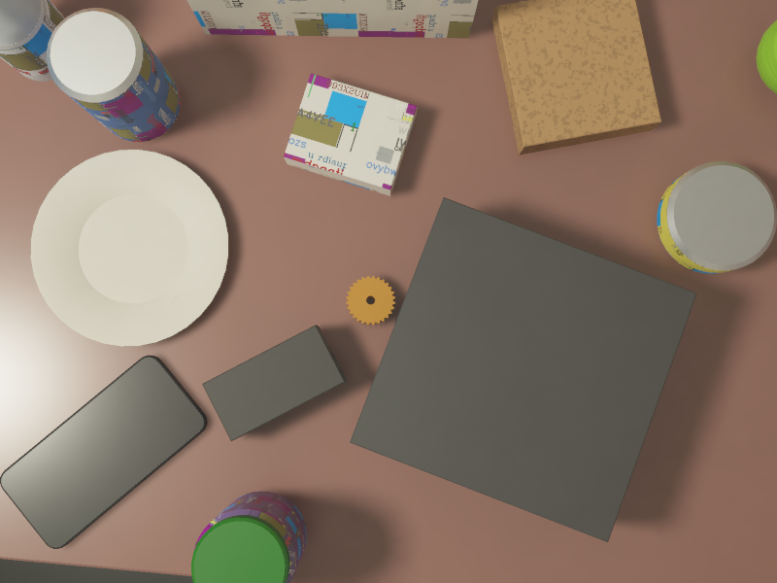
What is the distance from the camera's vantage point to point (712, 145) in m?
0.744

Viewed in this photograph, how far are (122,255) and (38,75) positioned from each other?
0.158m

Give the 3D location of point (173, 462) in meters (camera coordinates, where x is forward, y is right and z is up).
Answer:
(0.725, -0.169, -0.134)

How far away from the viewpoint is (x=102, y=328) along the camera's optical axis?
72.0 cm

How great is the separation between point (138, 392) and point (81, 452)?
0.064 m

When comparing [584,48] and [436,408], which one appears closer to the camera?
[436,408]

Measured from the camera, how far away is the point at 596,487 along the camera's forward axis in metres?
0.641

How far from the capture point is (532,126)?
71.5 cm

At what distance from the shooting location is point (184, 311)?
28.40 inches

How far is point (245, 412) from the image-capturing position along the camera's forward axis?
0.688 meters

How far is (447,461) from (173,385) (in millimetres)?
228

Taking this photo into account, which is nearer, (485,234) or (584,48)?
(485,234)

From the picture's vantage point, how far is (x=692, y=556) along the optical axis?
72.0 centimetres

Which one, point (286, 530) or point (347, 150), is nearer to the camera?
point (286, 530)

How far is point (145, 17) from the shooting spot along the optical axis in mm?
752

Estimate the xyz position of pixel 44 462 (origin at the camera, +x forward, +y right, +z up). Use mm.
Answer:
(716, -268, -133)

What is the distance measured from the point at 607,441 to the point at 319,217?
0.283 m
